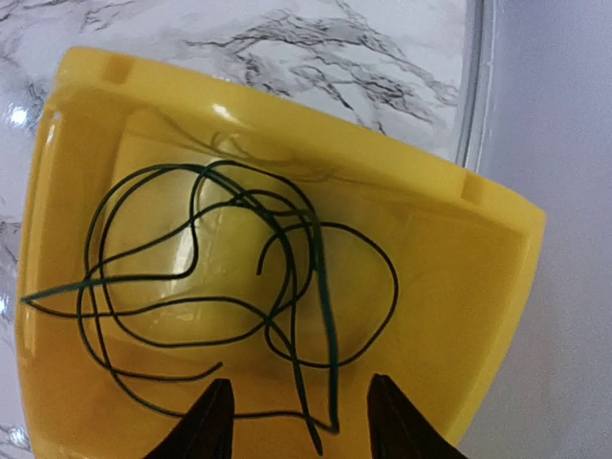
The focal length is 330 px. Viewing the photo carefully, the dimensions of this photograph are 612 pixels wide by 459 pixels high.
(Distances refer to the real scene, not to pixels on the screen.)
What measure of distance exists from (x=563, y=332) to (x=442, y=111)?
12.8 centimetres

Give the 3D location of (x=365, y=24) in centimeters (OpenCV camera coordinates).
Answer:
(3.4, -10.2, 14.2)

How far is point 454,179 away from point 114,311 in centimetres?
15.2

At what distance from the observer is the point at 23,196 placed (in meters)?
0.127

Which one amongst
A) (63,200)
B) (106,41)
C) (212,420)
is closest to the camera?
(212,420)

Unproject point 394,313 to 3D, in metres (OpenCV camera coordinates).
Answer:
(0.043, 0.039, 0.140)

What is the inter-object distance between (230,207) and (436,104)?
0.116 m

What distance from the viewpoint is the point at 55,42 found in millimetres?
119

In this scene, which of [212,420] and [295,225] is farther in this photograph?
[295,225]

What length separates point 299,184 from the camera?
143 mm

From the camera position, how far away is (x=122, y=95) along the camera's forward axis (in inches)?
2.47

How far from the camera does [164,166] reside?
0.135 metres

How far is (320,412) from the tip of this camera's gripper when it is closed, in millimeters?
60

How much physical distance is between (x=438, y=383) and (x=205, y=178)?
0.122 m

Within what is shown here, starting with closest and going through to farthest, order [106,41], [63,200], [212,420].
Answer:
[212,420] < [63,200] < [106,41]

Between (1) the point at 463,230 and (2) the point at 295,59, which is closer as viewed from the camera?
(1) the point at 463,230

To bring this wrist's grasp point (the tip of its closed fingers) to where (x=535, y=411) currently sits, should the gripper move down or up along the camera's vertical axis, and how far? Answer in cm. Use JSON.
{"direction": "down", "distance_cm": 4.0}

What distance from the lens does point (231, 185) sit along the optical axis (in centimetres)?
14.0

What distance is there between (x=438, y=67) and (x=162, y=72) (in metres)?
0.146

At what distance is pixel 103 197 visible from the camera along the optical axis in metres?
0.129

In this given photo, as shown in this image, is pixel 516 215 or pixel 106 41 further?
pixel 106 41

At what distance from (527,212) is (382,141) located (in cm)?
4.9

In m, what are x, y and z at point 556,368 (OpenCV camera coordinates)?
(0.124, 0.068, 0.115)

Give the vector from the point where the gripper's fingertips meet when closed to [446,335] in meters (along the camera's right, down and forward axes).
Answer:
(0.049, -0.015, 0.007)

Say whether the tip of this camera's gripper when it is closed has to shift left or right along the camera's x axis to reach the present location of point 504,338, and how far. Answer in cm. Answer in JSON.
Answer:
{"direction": "right", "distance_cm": 6.1}

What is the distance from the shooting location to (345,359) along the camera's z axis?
0.157 metres

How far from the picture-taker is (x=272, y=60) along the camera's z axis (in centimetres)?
13.9
